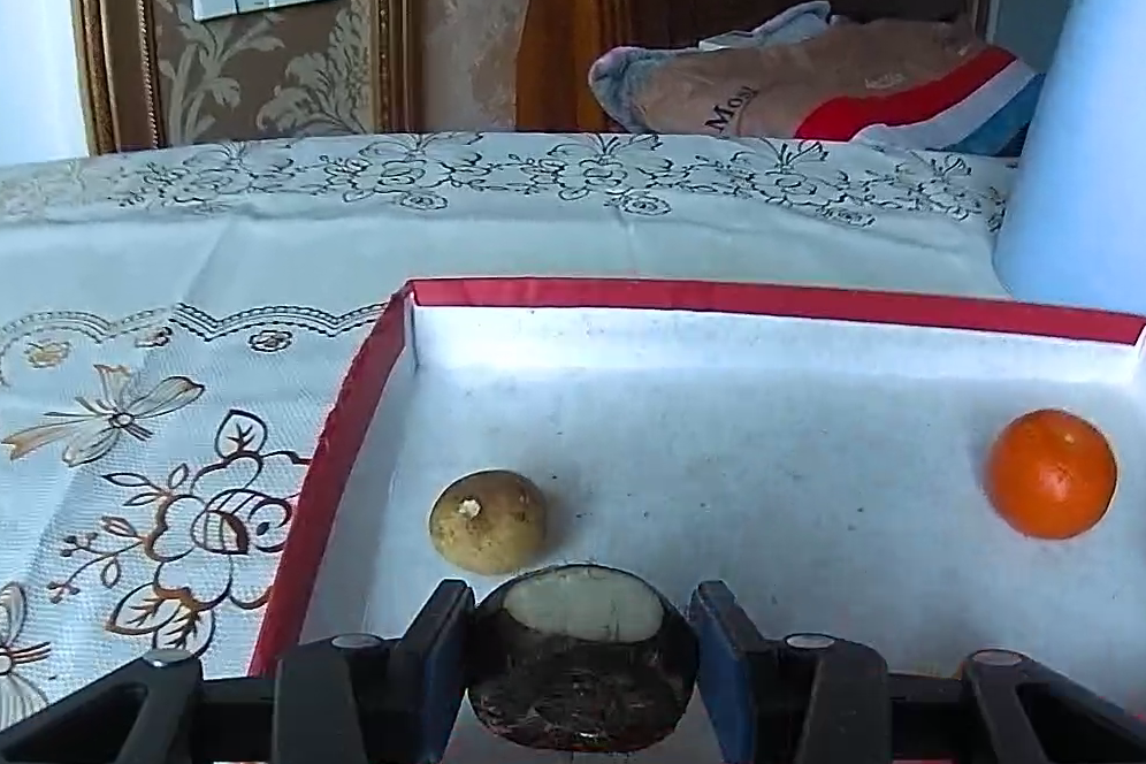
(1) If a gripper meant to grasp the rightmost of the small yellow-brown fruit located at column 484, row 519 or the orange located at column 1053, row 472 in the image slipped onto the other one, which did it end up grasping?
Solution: the small yellow-brown fruit
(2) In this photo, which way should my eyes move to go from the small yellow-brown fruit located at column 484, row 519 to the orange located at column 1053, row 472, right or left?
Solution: right
